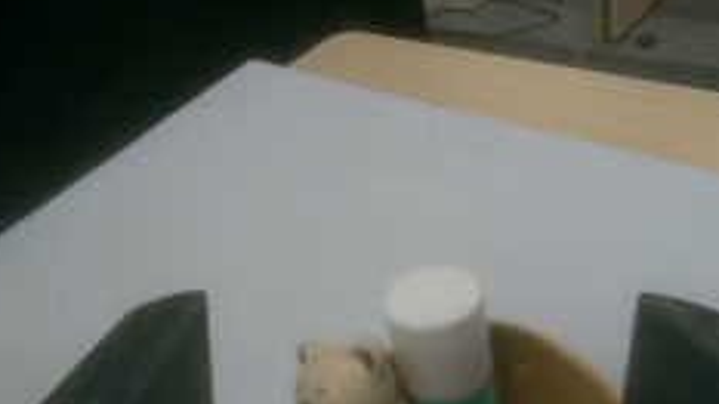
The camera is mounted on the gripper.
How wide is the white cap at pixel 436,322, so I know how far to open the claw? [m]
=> 0.024
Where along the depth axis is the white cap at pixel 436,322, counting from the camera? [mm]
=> 162
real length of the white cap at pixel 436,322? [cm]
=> 3.3
